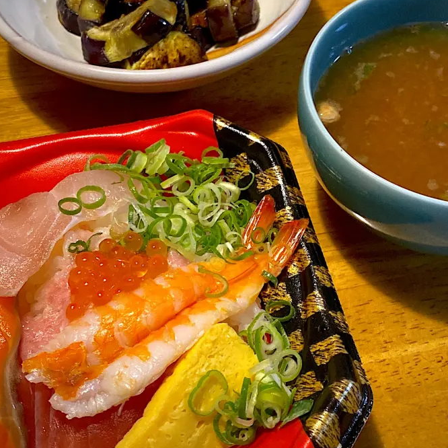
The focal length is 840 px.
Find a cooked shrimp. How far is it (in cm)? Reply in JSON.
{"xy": [175, 334], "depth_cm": 26.4}
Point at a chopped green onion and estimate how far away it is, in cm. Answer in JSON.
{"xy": [199, 389], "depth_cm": 25.7}
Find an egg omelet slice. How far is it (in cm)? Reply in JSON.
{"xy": [171, 420], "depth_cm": 25.1}
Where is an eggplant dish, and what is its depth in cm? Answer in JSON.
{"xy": [155, 1], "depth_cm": 35.5}
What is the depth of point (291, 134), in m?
0.36
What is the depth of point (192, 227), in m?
0.30
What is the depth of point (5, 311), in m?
0.27
